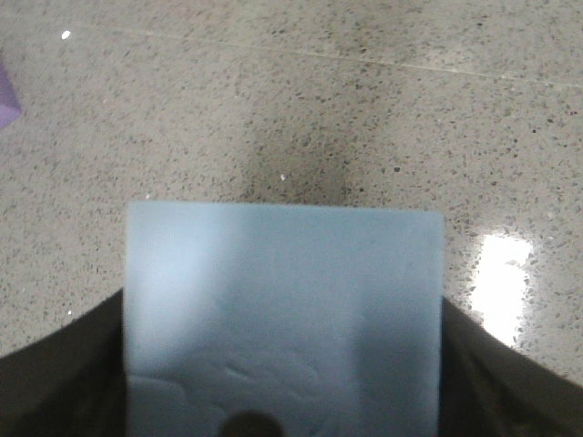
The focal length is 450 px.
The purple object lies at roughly 32 centimeters from the camera.
